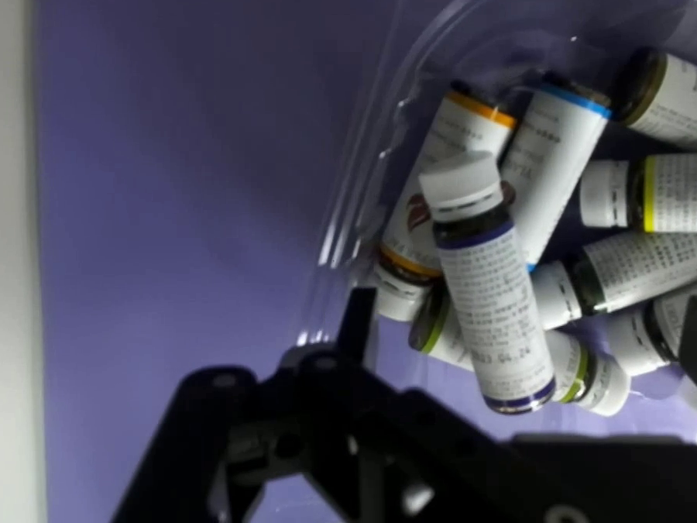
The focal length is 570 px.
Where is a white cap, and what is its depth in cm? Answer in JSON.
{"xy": [605, 175], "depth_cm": 17.6}
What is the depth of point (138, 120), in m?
0.188
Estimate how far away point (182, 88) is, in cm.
18.5
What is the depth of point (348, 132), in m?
0.189
